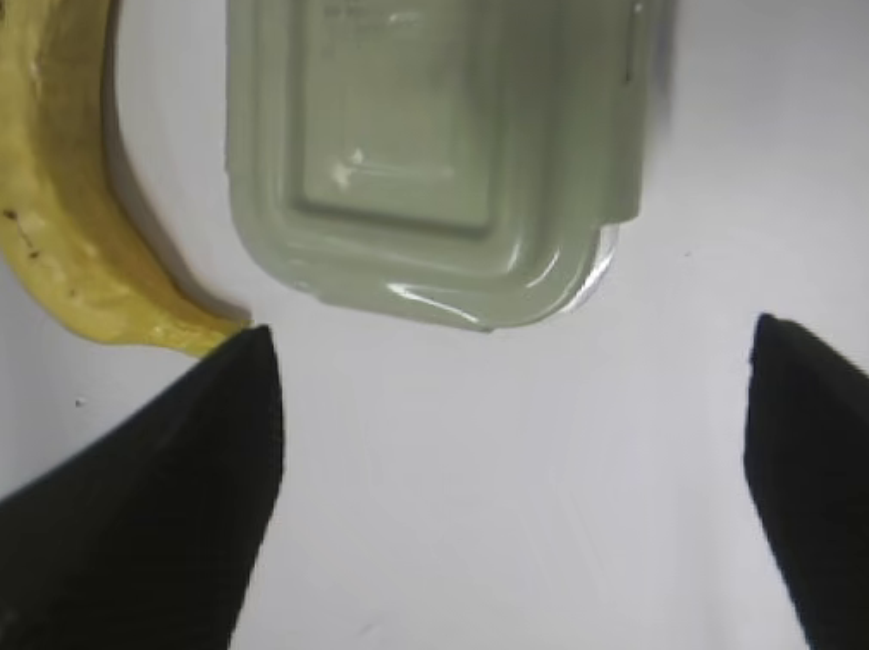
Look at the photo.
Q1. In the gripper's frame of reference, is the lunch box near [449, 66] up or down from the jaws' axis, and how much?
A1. up: 0.9 inches

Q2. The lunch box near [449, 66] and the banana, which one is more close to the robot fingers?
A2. lunch box

